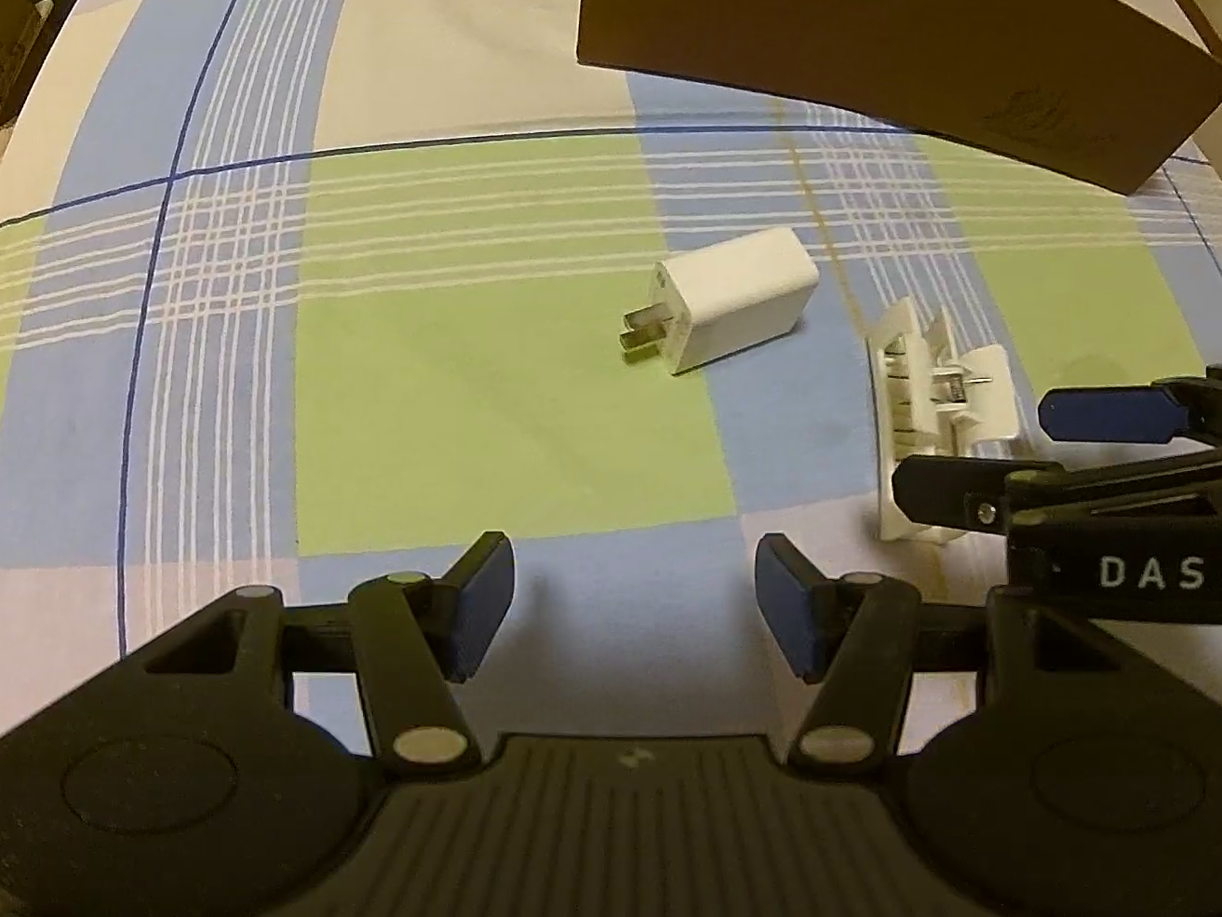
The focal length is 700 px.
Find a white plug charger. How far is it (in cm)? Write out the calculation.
Pixel: (729, 308)
Edge pixels: (620, 337), (814, 264)
Apparent size = sqrt((814 - 620)^2 + (337 - 264)^2) = 207 px
Physical size: about 6.7 cm
Distance = focal length * physical size / apparent size = 700 * 6.7 / 207 = 22.7 cm
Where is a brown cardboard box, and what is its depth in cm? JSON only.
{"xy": [887, 19], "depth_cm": 24.5}
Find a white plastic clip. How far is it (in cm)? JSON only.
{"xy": [943, 399], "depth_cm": 20.0}
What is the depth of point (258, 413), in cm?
20.8
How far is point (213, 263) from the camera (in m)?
0.226
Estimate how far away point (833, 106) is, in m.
0.299
